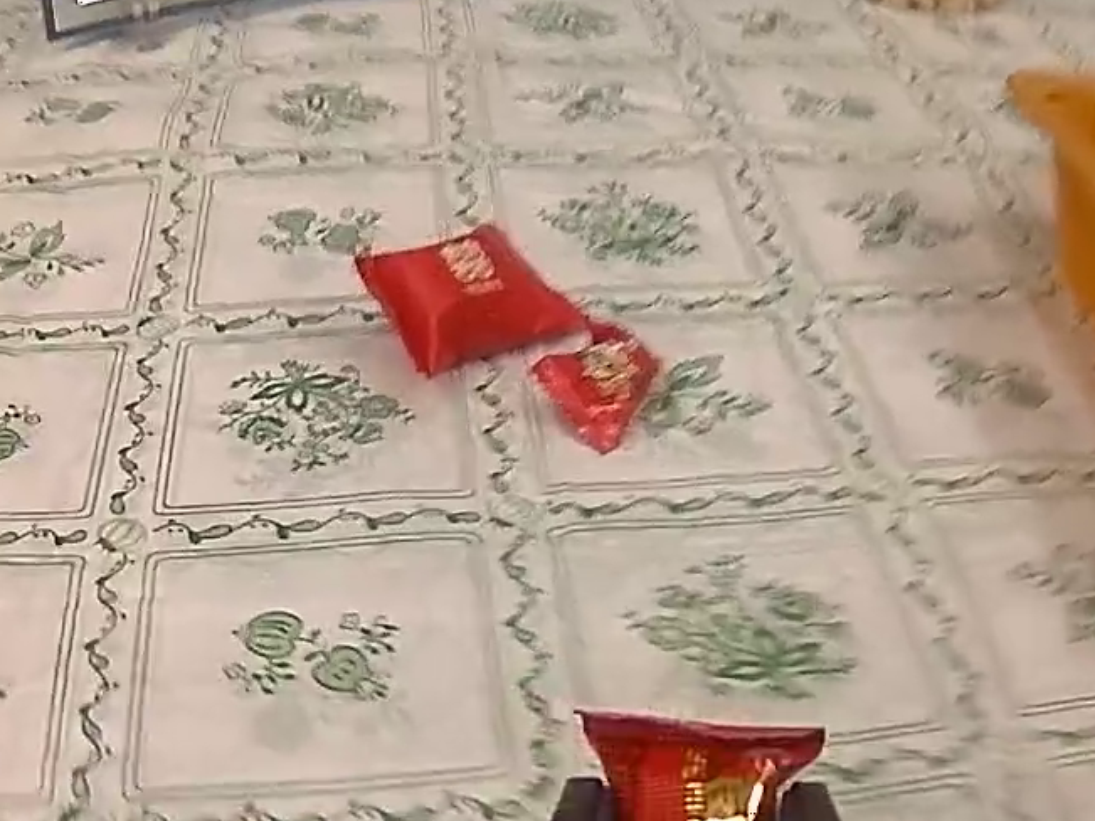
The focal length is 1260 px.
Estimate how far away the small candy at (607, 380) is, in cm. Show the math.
True size ≈ 3.1 cm
Edge pixels: (561, 414), (648, 351)
Size in the image = √((648 - 561)² + (414 - 351)²) = 107 px
Depth = focal length · true size / size in the image = 1260 · 3.1 / 107 = 36.5 cm
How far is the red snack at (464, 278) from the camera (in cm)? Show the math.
True size ≈ 3.6 cm
Edge pixels: (452, 236), (487, 355)
Size in the image = √((487 - 452)² + (355 - 236)²) = 124 px
Depth = focal length · true size / size in the image = 1260 · 3.6 / 124 = 36.6 cm
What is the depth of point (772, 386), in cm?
37.1
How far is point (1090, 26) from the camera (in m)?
0.62
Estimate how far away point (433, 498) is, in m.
0.32
